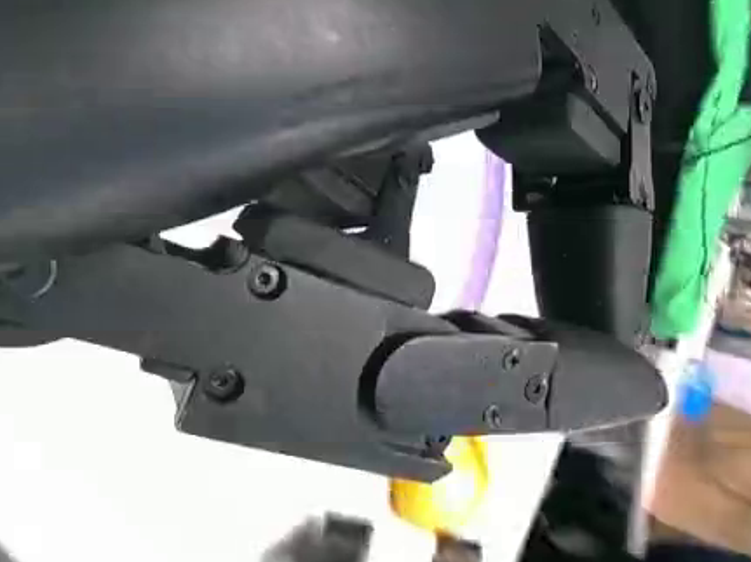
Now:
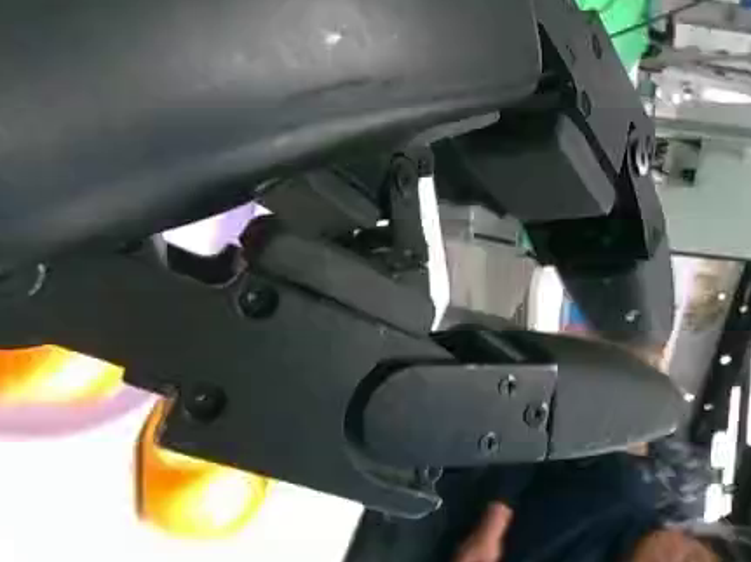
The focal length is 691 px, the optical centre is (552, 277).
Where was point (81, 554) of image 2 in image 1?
hidden
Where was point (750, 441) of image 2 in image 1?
out of view
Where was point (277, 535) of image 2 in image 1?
out of view
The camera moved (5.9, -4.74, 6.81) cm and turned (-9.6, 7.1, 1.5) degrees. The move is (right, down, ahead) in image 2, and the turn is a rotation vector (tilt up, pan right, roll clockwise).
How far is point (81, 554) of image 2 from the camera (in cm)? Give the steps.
Match in image 1: hidden, so can't triangulate
Estimated depth ≈ 32.4 cm
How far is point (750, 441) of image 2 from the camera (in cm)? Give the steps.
Match in image 1: out of view, so can't triangulate
Estimated depth ≈ 533.2 cm
